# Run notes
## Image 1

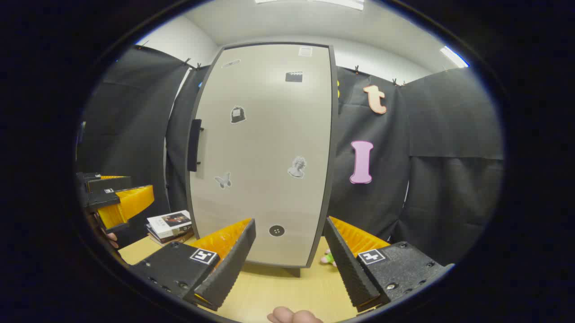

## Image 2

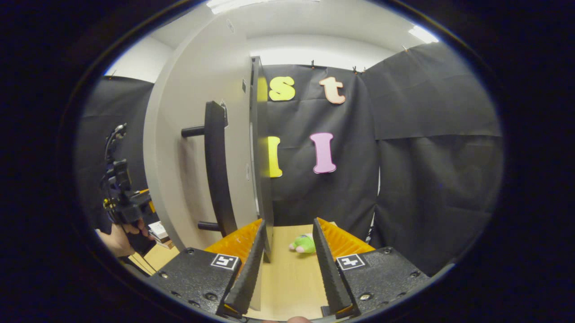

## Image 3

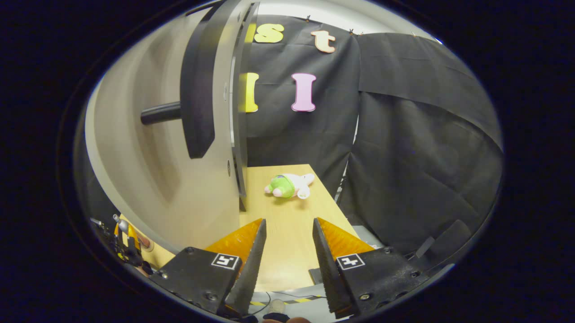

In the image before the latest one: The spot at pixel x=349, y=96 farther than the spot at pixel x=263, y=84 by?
352 millimeters.
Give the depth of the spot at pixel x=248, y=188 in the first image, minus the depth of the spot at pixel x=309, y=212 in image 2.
-635 millimeters.
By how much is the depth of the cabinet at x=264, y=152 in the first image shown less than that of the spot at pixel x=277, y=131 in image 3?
695 millimeters.
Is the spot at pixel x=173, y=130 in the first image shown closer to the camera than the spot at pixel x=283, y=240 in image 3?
No.
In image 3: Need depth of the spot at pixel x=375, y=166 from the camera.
741 millimeters.
